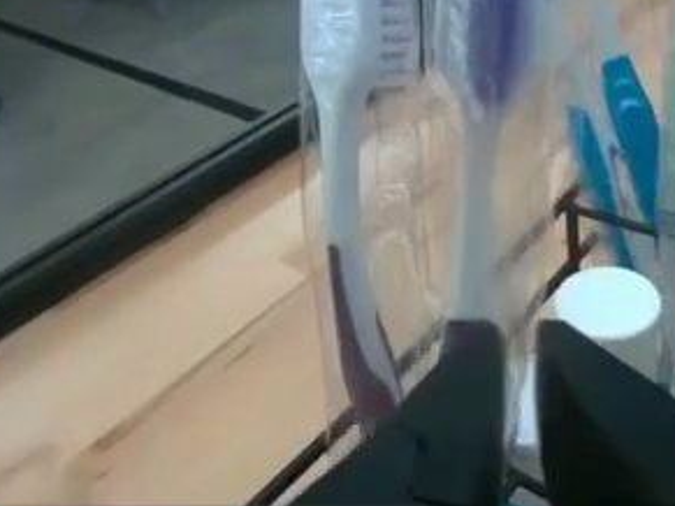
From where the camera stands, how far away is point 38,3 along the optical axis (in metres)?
3.843

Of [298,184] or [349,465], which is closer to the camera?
[349,465]

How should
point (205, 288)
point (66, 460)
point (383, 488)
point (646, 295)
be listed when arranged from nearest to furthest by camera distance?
1. point (383, 488)
2. point (646, 295)
3. point (66, 460)
4. point (205, 288)

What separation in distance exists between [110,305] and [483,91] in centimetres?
30.1

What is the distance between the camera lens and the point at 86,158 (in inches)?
94.91

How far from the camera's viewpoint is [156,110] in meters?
2.588

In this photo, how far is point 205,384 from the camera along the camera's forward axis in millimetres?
311

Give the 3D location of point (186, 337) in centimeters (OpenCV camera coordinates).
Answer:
(-6.3, 3.6, 33.8)

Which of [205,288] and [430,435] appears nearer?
[430,435]

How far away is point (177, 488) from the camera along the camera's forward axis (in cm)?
27.4

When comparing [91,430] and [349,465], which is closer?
[349,465]

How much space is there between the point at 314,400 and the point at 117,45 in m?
3.131

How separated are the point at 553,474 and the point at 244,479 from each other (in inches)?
7.74

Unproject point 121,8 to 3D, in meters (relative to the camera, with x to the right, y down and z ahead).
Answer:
(-0.964, -1.117, 3.543)

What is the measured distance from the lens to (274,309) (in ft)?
1.106

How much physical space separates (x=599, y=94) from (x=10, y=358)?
287 mm

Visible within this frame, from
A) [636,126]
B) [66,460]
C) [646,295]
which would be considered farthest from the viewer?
[66,460]

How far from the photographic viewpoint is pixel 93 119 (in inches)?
103.95

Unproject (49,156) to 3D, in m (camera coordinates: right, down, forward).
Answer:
(-0.878, -0.304, 2.479)

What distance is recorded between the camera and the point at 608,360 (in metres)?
0.087

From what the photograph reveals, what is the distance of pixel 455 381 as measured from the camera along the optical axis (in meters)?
0.083

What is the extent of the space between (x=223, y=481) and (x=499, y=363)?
20.2cm
